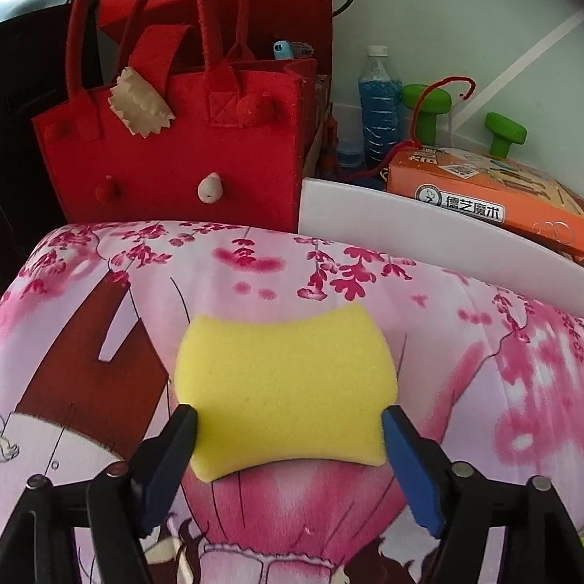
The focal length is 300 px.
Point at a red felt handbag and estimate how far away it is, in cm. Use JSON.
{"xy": [170, 145], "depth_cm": 21.0}
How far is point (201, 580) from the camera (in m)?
0.094
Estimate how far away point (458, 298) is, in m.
0.195
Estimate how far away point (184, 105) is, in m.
0.181
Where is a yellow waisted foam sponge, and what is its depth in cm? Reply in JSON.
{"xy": [284, 387], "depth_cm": 11.8}
